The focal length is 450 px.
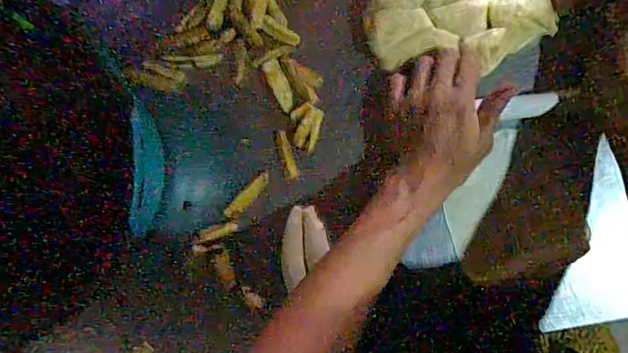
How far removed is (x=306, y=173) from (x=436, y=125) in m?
0.140

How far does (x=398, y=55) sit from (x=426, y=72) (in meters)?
0.034

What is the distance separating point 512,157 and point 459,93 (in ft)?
0.308

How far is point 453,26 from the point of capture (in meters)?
0.417

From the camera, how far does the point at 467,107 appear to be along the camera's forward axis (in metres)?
0.402

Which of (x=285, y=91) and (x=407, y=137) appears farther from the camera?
(x=285, y=91)

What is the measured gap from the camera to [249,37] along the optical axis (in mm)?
468

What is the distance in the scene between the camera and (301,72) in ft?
1.531

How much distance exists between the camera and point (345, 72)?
1.500 ft

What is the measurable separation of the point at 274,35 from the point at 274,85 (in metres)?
0.052

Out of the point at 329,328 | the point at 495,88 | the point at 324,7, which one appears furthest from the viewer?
the point at 324,7

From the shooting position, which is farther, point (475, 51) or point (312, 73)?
point (312, 73)

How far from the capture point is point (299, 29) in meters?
0.466

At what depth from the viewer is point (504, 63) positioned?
409mm

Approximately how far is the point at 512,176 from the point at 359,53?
0.195 meters

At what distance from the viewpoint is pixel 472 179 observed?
44.6 cm

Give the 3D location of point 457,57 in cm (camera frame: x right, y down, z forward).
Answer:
(13.1, -10.8, 40.8)

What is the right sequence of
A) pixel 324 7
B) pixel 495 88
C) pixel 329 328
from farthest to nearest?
pixel 324 7 > pixel 495 88 > pixel 329 328

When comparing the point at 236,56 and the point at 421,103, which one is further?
the point at 236,56

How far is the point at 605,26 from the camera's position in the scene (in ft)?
1.309

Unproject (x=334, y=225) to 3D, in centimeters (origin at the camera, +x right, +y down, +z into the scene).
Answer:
(2.0, 4.9, 44.3)

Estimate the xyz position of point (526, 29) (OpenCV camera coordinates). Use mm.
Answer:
(195, -135, 410)

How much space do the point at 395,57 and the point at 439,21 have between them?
5.1 centimetres
